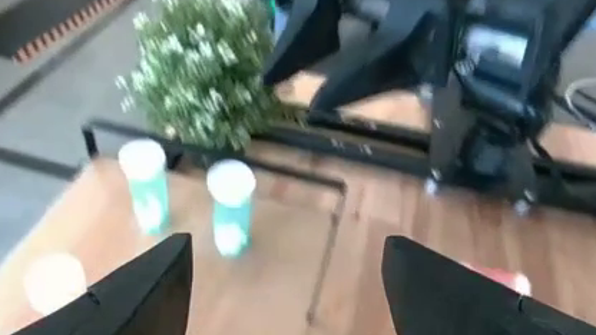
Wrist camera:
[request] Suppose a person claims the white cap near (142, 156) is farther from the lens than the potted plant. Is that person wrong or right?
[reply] wrong
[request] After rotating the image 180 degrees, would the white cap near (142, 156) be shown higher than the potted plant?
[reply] yes
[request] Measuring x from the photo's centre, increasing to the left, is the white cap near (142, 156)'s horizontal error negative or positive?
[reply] positive
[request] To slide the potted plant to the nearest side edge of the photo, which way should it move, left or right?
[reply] left
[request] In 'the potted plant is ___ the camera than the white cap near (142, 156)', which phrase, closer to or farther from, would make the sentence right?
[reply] farther from
